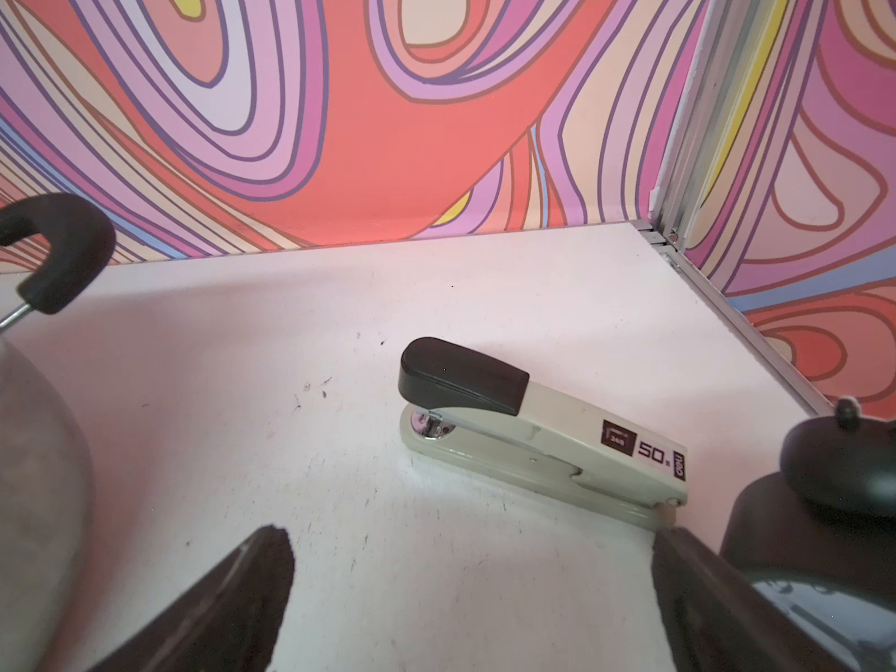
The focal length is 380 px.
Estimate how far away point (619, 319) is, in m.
0.318
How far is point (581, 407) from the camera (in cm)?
19.5
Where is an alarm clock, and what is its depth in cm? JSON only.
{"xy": [861, 553], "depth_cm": 10.7}
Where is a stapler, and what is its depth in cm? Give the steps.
Pixel: (541, 442)
Edges: (398, 385), (687, 482)
Size in the image = sqrt((687 - 398)**2 + (482 - 385)**2) = 305 px
Real size ~ 14.9 cm
Depth = focal length * real size / size in the image = 380 * 14.9 / 305 = 18.6 cm
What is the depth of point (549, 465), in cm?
20.2
